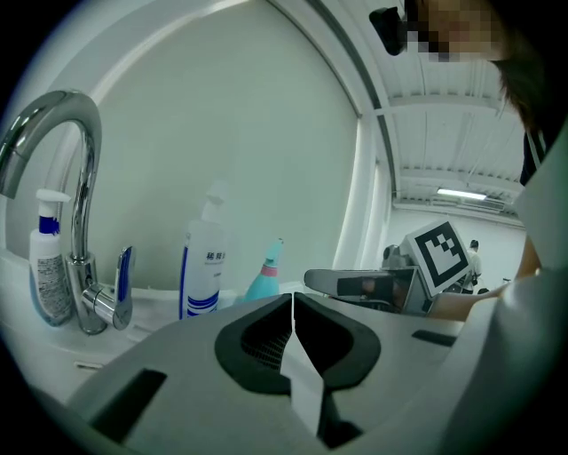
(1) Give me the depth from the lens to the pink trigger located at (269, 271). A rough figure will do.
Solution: 24 cm
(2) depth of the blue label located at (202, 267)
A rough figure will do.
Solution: 15 cm
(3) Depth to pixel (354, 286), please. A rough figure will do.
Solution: 12 cm
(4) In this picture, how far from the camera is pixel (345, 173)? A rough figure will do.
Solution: 108 cm
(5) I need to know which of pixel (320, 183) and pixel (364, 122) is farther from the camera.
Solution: pixel (364, 122)
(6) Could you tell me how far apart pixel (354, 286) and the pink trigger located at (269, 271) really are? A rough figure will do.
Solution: 16 cm
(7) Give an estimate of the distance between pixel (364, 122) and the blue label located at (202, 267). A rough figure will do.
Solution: 199 cm
